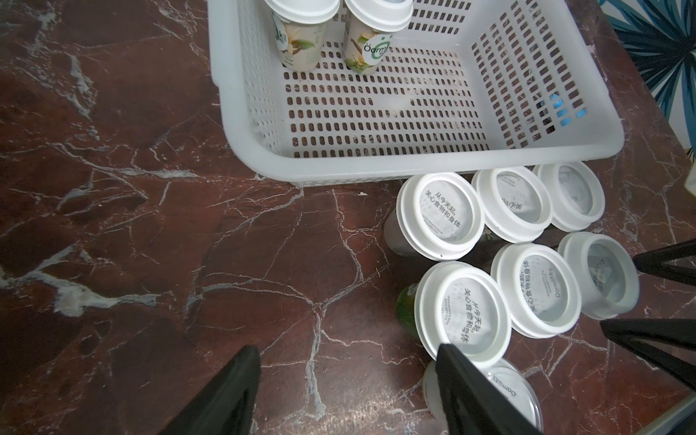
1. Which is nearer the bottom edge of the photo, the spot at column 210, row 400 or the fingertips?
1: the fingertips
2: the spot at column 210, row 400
2: the spot at column 210, row 400
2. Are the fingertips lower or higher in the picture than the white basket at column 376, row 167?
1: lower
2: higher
1: lower
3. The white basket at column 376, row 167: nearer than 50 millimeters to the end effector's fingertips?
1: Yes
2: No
2: No
